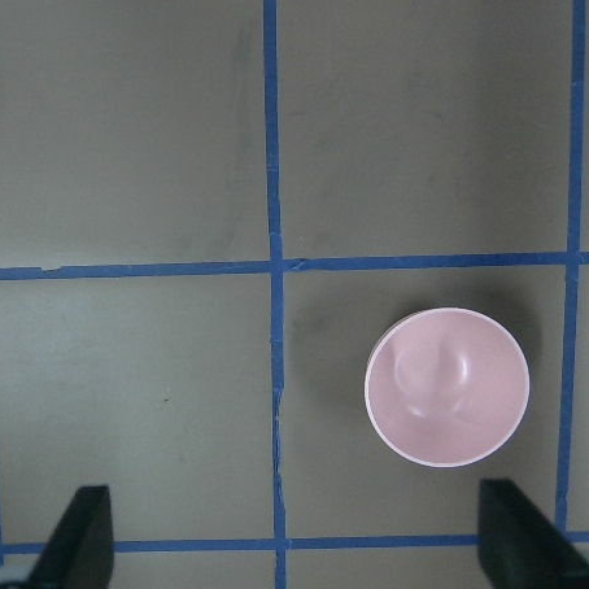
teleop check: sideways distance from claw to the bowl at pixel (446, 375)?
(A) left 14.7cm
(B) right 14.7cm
(B)
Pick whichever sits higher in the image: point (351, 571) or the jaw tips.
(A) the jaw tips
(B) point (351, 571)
(A)
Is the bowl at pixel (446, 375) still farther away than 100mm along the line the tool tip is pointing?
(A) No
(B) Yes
(B)
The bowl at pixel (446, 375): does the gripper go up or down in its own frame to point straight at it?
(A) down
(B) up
(A)
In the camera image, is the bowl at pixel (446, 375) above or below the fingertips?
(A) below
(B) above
(B)
